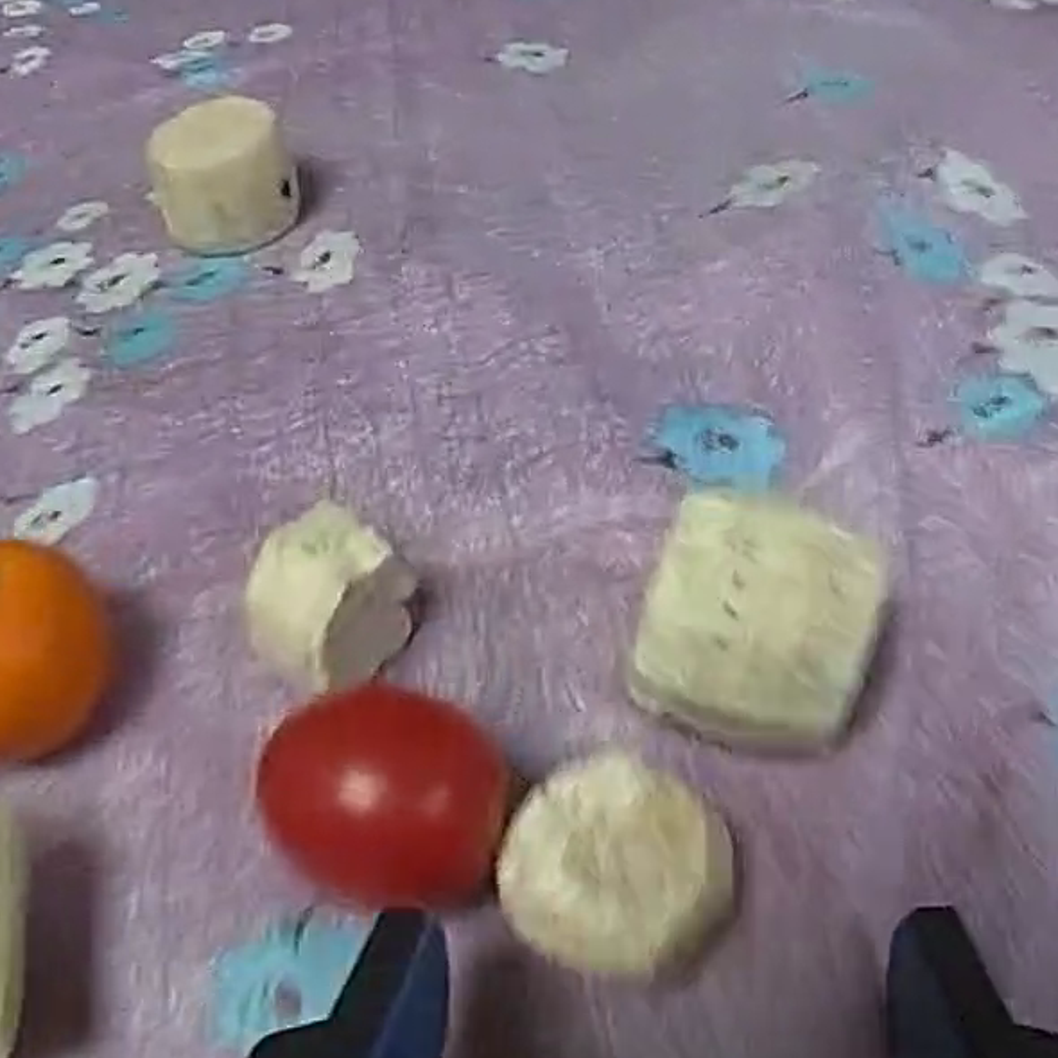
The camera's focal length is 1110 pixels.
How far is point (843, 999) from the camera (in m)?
0.129
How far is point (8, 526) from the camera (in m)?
0.180
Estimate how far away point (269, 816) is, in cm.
12.9
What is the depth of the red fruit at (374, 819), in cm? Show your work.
True size ~ 2.6 cm
Endpoints: (353, 899), (408, 691)
Size in the image = sqrt((408 - 353)**2 + (899 - 691)**2) = 215 px
Distance from the camera = focal length * true size / size in the image = 1110 * 2.6 / 215 = 13.4 cm
